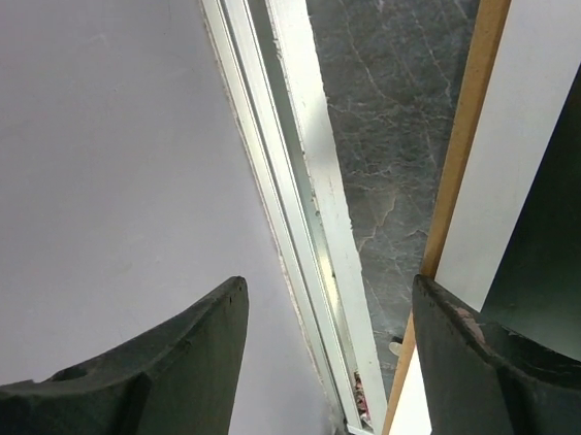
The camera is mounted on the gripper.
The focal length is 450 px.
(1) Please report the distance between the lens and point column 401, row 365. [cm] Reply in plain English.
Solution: Point column 401, row 365 appears at a camera distance of 16.1 cm.
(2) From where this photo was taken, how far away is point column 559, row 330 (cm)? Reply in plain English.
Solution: The distance from the camera to point column 559, row 330 is 12.4 cm.
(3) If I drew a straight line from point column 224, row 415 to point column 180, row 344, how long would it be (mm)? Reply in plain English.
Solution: The straight-line distance between point column 224, row 415 and point column 180, row 344 is 37 mm.
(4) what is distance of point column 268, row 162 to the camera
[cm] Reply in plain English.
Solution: The depth of point column 268, row 162 is 23.0 cm.
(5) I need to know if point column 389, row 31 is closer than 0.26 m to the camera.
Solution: Yes.
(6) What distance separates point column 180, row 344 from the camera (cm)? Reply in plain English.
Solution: Point column 180, row 344 has a depth from the camera of 8.9 cm.
